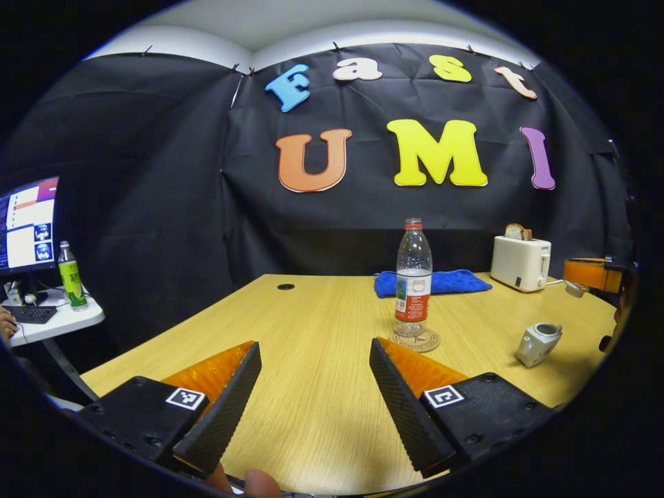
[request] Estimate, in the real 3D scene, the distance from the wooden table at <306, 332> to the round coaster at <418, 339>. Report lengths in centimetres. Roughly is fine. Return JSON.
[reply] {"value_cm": 20}
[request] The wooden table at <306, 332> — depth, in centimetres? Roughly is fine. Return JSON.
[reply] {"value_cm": 37}
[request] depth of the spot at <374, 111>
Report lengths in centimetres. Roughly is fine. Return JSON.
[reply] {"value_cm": 67}
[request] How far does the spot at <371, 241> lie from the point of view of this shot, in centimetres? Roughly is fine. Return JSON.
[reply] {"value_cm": 72}
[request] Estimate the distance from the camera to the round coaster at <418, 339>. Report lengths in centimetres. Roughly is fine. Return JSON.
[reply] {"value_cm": 32}
